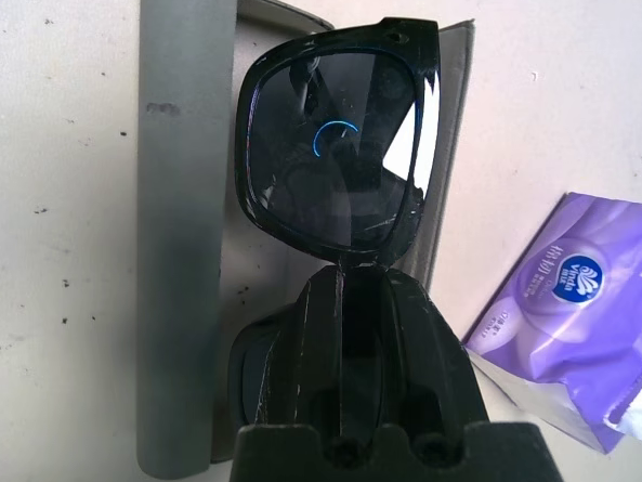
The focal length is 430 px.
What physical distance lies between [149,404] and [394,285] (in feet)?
0.271

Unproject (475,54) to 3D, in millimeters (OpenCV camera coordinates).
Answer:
(69, -84, 193)

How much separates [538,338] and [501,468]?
0.585 feet

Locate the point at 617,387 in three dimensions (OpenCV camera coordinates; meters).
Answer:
(0.149, 0.073, 0.214)

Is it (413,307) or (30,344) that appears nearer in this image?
(413,307)

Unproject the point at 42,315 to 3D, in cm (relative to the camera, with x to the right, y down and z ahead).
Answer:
(-8.3, 2.2, 12.4)

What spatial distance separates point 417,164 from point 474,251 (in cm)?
13.2

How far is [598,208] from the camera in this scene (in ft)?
0.779

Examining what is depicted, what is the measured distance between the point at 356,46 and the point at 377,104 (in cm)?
1.5

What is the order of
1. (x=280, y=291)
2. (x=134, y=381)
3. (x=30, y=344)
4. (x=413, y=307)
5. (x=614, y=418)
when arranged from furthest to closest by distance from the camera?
(x=614, y=418), (x=280, y=291), (x=134, y=381), (x=30, y=344), (x=413, y=307)

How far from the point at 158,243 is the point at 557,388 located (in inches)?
7.66

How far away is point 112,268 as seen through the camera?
132 millimetres

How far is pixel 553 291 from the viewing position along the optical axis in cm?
22.2

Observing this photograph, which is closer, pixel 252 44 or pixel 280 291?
pixel 252 44

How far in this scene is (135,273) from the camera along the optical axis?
0.448ft

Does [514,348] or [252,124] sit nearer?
[252,124]

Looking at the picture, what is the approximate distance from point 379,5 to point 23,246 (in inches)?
5.69

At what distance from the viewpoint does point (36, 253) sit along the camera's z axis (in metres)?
0.120

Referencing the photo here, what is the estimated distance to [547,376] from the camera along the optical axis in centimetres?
20.4

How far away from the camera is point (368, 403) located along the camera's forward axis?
4.53 inches

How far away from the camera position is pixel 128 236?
13.2 cm

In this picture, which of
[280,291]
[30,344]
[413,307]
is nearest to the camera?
[413,307]

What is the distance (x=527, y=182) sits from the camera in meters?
0.239
